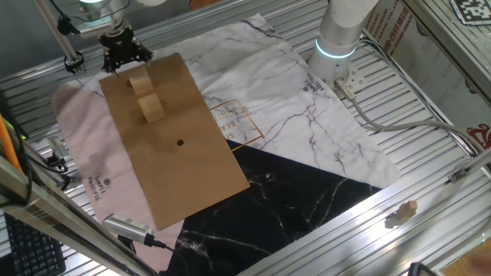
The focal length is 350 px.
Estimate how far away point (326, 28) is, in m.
1.018
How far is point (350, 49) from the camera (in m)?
1.062
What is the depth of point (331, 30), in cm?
100.4
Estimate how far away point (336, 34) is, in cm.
100.7
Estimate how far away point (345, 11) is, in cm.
92.7
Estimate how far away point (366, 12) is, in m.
0.922
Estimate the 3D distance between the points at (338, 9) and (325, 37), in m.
0.119
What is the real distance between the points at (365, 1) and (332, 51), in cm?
19.8
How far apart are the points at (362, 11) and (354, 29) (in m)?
0.071
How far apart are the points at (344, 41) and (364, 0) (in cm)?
15.3
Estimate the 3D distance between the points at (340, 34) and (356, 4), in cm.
10.9
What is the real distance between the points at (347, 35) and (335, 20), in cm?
6.2
